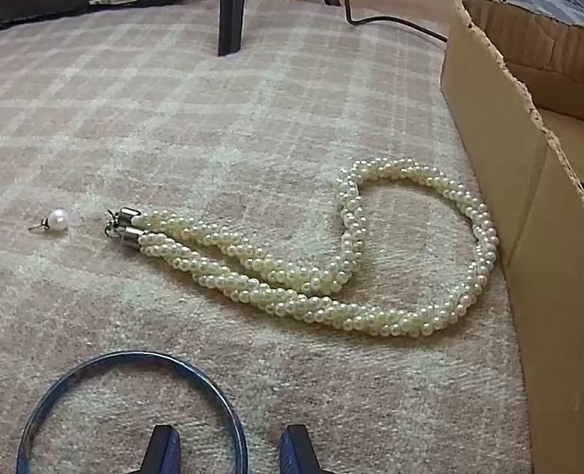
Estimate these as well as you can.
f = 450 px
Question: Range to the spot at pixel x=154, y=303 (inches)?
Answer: 6 in.

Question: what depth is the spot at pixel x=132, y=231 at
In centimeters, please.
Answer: 16 cm from the camera.

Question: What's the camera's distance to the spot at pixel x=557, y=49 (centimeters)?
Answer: Maybe 22 cm.

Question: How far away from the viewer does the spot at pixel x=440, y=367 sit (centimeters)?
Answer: Somewhere near 13 cm.

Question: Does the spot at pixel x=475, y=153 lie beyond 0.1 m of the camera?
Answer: Yep

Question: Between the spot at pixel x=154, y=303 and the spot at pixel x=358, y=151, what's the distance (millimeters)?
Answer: 113 mm

